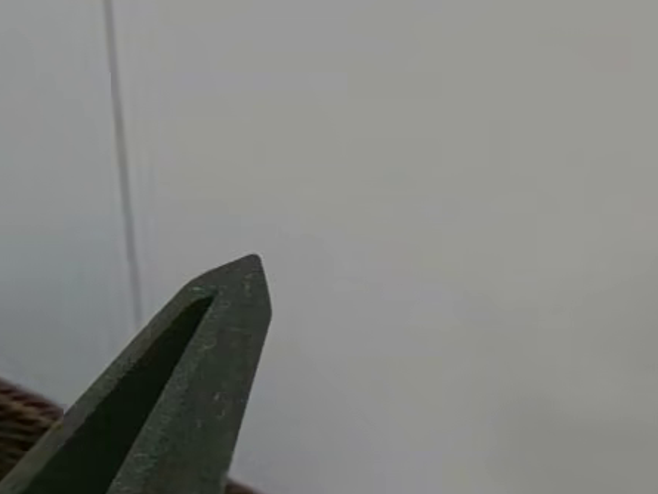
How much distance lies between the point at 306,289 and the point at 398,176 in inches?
2.68

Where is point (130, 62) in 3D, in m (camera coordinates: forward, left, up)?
(0.400, 0.072, 0.069)

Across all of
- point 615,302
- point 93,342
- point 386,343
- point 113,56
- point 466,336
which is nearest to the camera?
point 615,302

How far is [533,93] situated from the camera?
298mm

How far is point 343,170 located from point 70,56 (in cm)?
13.3

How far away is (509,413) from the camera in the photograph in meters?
0.34

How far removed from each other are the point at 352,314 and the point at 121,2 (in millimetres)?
144

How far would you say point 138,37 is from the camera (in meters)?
0.39

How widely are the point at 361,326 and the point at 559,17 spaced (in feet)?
0.47

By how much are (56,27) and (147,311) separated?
0.395 ft

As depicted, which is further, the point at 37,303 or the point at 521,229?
the point at 37,303

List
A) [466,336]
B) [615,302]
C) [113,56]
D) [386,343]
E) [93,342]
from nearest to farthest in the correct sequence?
[615,302] → [466,336] → [386,343] → [113,56] → [93,342]

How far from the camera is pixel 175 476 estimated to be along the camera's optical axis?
10.1 centimetres

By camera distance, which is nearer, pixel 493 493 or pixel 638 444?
pixel 638 444

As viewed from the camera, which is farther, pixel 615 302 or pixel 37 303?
pixel 37 303

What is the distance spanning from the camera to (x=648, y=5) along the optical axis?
26.6 centimetres

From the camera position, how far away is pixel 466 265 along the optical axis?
0.33 meters

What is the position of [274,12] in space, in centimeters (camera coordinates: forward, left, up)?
(34.9, 1.6, 7.9)

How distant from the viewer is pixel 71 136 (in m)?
0.44

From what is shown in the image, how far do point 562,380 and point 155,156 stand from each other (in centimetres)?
18.7

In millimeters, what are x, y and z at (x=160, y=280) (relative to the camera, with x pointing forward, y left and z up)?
(435, 69, -15)

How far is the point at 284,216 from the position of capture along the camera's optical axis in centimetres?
37.8

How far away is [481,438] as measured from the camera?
356 mm
